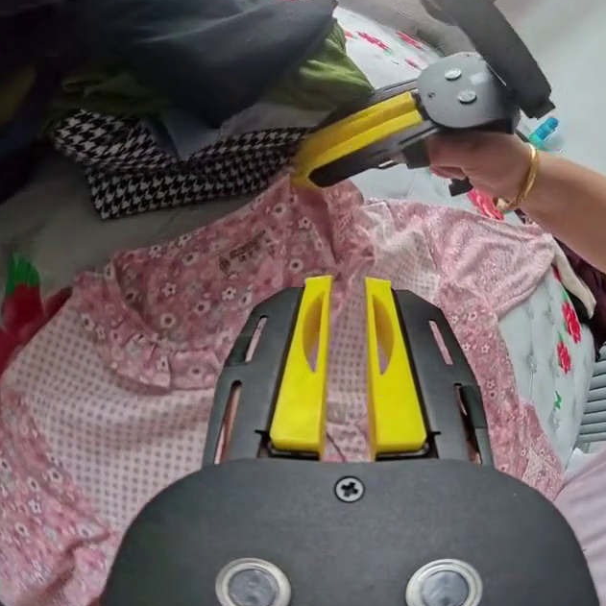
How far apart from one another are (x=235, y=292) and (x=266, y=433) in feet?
0.583

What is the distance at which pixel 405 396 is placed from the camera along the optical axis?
0.232 feet

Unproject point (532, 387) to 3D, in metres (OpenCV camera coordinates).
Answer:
(0.363, 0.149, 0.325)

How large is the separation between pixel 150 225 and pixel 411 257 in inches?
11.17

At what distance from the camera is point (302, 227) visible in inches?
10.61

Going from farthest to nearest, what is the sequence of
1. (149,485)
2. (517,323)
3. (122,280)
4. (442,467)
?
(517,323), (122,280), (149,485), (442,467)

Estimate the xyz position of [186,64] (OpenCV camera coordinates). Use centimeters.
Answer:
(-8.3, -14.6, 12.5)

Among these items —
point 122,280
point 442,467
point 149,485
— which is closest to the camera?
point 442,467

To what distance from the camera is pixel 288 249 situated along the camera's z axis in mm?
260

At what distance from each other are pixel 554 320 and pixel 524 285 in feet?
0.511

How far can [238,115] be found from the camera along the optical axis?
17.8cm

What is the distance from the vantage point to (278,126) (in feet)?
0.705

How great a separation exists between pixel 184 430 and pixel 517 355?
1.461 feet

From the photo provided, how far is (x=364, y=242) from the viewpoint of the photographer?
27.1 centimetres

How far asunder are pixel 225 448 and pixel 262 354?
0.031 meters

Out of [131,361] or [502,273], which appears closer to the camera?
[131,361]

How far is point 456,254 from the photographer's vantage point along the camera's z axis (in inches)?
13.51

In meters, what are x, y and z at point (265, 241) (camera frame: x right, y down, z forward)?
(-0.036, -0.057, 0.253)

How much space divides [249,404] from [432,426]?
0.164 feet

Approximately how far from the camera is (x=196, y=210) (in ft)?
0.828

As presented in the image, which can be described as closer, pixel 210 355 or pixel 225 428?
pixel 225 428

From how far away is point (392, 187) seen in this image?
36.2 centimetres

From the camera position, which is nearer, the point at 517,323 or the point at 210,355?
the point at 210,355
